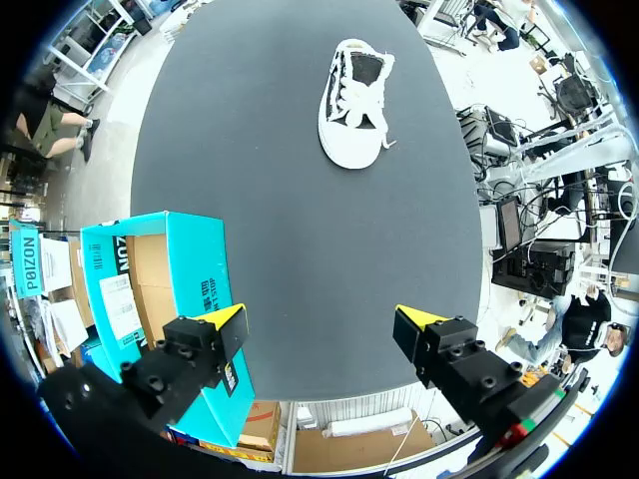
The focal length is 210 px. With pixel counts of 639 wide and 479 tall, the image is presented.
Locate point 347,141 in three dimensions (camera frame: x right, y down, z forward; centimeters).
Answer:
(3.7, -13.0, 27.2)

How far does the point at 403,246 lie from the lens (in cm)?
31.7

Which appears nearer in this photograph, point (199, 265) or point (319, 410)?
point (199, 265)

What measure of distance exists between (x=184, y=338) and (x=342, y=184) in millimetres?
290

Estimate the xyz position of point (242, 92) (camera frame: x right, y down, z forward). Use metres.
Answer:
(-0.148, -0.265, 0.307)

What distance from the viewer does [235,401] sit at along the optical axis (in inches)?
8.67

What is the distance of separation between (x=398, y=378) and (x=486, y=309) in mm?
1406

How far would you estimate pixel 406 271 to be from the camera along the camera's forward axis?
1.041 ft

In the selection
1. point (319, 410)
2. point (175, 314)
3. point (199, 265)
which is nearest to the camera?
point (199, 265)

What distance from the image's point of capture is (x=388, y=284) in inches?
12.47

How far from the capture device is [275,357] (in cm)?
31.3

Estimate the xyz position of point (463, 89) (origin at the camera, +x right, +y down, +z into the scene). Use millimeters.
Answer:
(1147, -1174, 1098)

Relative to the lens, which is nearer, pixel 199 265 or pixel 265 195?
pixel 199 265

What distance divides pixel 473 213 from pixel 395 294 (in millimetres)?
215

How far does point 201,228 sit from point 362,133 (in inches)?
9.80

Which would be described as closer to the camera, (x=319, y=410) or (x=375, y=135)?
(x=375, y=135)

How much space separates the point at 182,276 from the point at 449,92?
182.1 cm

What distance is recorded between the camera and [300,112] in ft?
1.018

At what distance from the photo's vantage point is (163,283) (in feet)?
0.991

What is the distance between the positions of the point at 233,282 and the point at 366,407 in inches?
57.27

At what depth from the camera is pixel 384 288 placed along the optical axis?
31.7 centimetres

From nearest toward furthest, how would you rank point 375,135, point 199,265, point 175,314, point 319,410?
point 199,265
point 375,135
point 175,314
point 319,410

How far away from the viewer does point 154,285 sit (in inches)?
11.87
